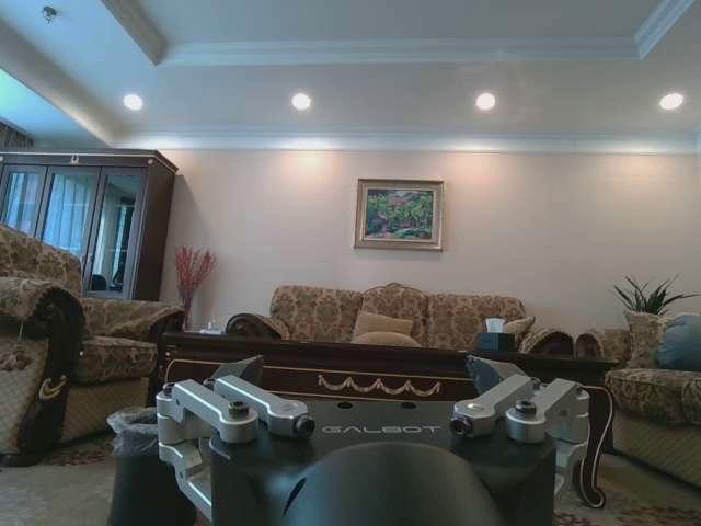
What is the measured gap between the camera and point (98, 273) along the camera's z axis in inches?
147.01

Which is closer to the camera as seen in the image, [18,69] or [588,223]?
[18,69]

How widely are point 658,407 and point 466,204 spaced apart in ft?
7.850

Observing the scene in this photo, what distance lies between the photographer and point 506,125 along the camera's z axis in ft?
12.752

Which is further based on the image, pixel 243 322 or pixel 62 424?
pixel 243 322

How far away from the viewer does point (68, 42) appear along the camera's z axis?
3.096m

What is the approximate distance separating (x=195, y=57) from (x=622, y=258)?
386.1 centimetres

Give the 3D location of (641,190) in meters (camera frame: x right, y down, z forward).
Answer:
(2.614, -0.674, 3.747)

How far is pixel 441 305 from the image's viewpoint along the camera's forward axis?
11.298 feet

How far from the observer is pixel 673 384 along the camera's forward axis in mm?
1745

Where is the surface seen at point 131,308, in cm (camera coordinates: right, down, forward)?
(-122.9, 24.3, 245.6)

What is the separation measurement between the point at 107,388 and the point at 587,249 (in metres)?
3.709

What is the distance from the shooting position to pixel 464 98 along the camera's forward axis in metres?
3.494

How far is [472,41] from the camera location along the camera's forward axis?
9.889 feet

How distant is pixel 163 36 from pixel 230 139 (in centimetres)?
119.0

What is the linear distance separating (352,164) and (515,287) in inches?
72.84

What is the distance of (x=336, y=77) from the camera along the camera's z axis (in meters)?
3.316

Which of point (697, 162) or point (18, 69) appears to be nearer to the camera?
point (18, 69)

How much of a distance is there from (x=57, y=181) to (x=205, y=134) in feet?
4.607

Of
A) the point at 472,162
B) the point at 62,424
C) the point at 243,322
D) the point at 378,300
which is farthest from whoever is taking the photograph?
the point at 472,162

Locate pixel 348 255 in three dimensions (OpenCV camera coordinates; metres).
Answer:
(0.031, -0.094, 3.901)

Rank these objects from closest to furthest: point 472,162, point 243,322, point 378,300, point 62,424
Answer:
1. point 62,424
2. point 243,322
3. point 378,300
4. point 472,162

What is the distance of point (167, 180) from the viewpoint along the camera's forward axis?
13.300 ft
